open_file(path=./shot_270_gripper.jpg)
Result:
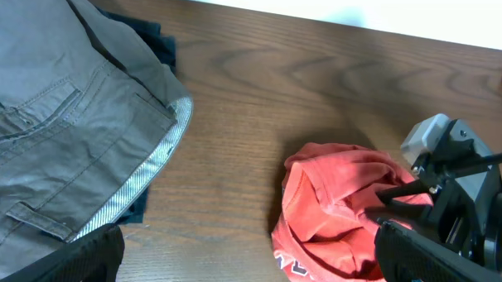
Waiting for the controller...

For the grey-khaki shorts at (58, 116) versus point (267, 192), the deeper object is point (267, 192).
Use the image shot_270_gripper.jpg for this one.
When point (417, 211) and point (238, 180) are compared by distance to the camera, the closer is point (417, 211).
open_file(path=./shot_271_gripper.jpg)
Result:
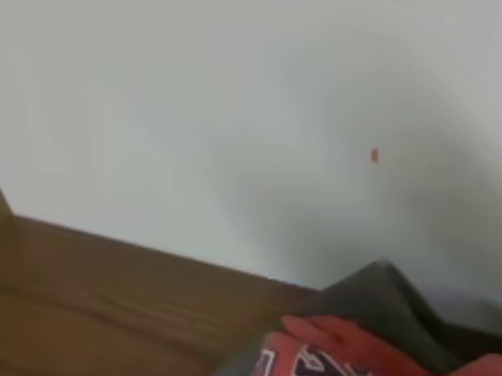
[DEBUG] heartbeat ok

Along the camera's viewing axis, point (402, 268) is 53.9 cm out.
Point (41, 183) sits 64.0 cm from the camera.
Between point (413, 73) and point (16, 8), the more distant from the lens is point (16, 8).
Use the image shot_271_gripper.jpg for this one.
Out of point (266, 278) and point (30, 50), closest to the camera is point (30, 50).
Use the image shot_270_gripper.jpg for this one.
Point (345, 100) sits 44.7 cm from the camera.
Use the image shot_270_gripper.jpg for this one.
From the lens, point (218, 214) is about 36.0 cm away.
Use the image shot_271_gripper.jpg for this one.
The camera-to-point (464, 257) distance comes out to 50.5 cm.
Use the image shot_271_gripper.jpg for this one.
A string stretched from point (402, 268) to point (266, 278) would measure 12.6 cm.
